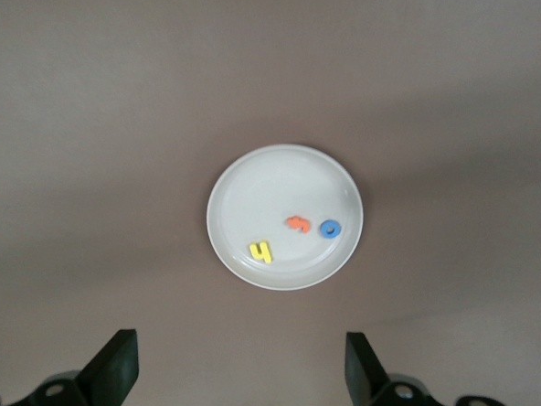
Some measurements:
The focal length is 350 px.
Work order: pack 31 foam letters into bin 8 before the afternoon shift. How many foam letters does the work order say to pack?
The work order says to pack 31 foam letters.
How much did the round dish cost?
Can't tell from the photo
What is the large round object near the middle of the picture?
A white plate
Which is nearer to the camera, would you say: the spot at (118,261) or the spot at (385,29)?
spot at (385,29)
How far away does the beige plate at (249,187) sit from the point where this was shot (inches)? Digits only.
17.9
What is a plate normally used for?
Serving or holding food
